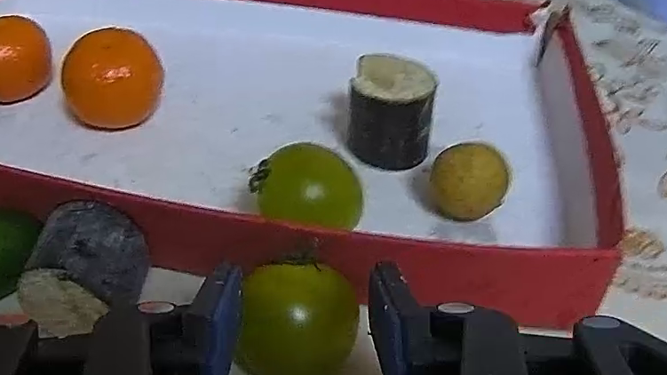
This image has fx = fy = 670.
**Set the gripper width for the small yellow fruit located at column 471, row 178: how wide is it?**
1.2 inches.

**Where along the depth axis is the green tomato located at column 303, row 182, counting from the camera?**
8.3 inches.

